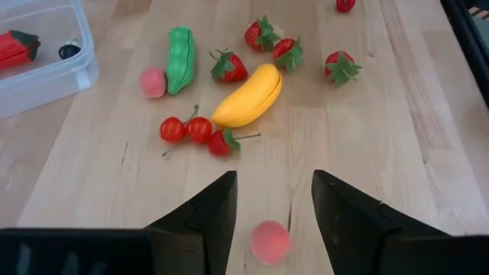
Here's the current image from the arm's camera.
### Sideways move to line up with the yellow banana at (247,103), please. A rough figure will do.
1 centimetre left

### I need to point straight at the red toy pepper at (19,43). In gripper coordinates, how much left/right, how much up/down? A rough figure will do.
26 centimetres left / 6 centimetres up

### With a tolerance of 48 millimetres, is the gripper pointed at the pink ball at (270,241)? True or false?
false

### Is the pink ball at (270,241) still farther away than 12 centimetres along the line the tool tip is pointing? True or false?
false

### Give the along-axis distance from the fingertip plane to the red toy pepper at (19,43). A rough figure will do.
~19 centimetres

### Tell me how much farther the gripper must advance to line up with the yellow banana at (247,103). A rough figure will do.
~14 centimetres

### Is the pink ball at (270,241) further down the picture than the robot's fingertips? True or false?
true

